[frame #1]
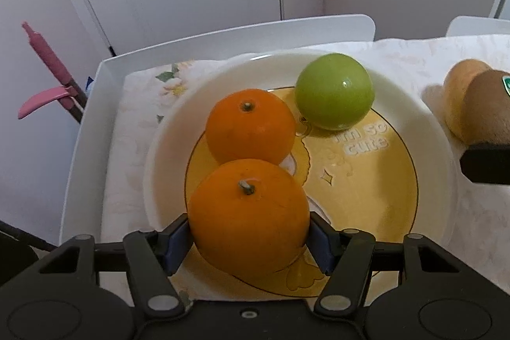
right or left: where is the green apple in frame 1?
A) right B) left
A) right
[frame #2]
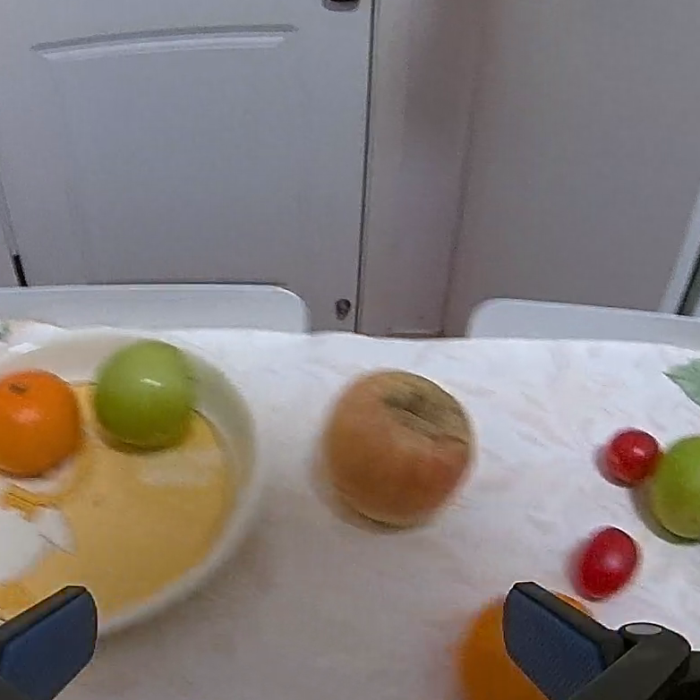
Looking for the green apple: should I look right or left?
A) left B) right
A) left
